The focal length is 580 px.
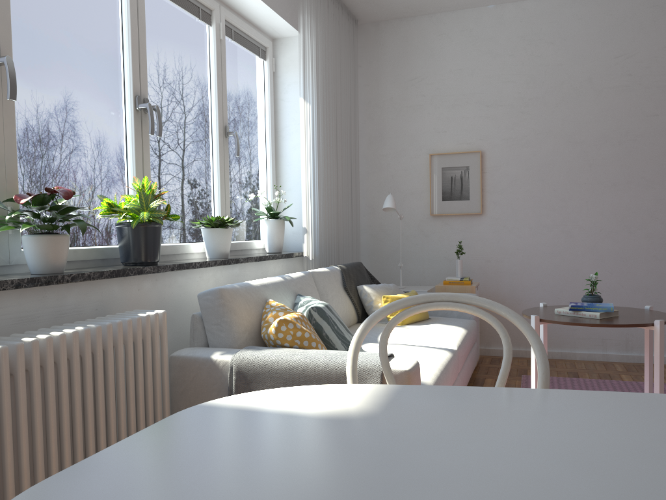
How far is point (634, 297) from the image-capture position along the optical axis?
4507 millimetres

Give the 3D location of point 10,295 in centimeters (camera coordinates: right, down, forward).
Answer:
(-99, 11, 177)

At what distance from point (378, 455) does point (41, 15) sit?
7.31ft

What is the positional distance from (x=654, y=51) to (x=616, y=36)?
0.30m

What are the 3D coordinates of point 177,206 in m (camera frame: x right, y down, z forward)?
(-0.82, -0.28, 3.04)

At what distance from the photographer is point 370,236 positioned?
5184 mm

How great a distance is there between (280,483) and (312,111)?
3574 millimetres

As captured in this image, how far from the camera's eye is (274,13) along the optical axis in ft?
11.9

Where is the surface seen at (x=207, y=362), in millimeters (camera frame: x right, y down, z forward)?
(-479, 388, 2194)

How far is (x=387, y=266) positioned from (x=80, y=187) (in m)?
3.17

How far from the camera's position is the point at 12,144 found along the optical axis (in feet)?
6.68

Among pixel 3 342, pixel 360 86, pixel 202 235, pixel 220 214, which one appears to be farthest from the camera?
pixel 360 86

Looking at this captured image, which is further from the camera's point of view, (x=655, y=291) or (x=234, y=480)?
(x=655, y=291)

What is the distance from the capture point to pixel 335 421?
2.81ft

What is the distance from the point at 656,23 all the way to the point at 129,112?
396cm

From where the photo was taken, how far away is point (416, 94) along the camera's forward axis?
16.4 feet

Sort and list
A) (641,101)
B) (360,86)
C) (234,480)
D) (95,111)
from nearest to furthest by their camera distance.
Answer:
1. (234,480)
2. (95,111)
3. (641,101)
4. (360,86)

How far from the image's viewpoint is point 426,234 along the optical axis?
502cm

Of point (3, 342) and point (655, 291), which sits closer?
point (3, 342)

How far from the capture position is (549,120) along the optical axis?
465 centimetres

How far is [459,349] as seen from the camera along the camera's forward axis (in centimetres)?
313

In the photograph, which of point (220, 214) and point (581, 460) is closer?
point (581, 460)

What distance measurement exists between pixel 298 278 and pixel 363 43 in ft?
9.51
